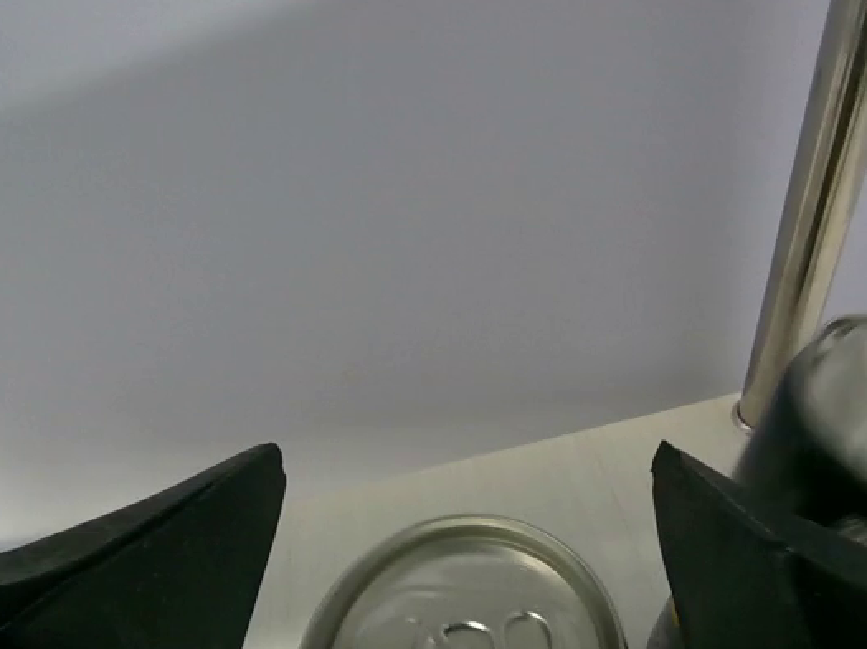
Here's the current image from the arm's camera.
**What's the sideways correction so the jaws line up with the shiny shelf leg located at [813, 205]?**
Right: 4.7 inches

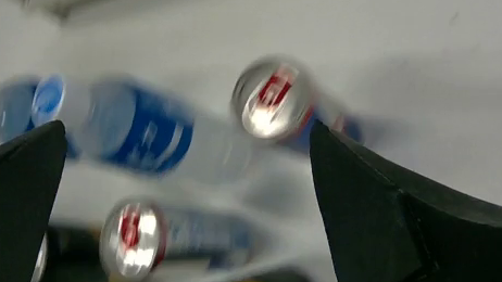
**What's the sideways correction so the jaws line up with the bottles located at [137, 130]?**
Left: 1.5 inches

